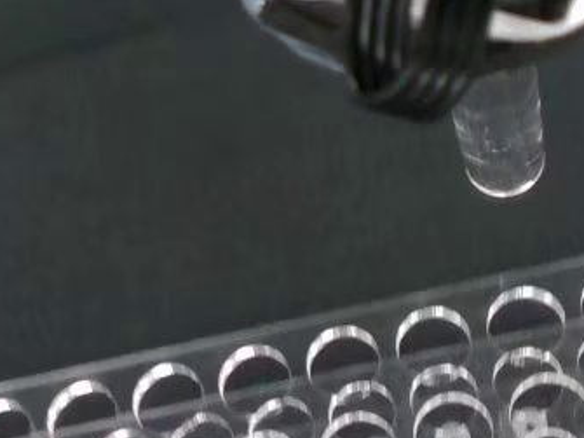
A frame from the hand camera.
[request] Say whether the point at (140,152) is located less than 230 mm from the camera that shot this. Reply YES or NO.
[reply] NO.
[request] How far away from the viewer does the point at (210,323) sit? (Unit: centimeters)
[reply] 37.5 cm, roughly.
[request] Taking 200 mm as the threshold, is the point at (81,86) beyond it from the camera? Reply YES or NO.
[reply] YES.
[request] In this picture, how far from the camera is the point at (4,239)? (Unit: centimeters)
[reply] Somewhere near 41.2 cm.
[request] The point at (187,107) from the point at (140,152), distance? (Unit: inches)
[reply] approx 1.1 in
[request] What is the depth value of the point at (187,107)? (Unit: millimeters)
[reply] It's 432 mm away.
